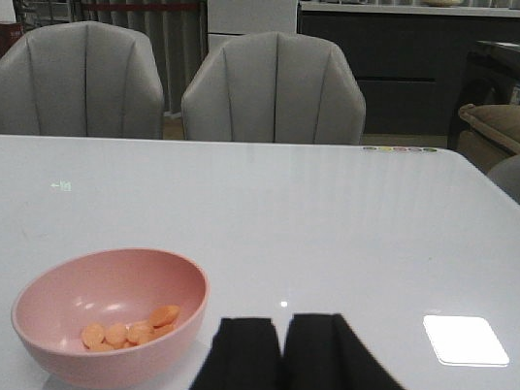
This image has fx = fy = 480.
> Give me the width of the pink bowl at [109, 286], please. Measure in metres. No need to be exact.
around 0.13 metres
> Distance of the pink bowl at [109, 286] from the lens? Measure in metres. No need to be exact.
around 0.40 metres
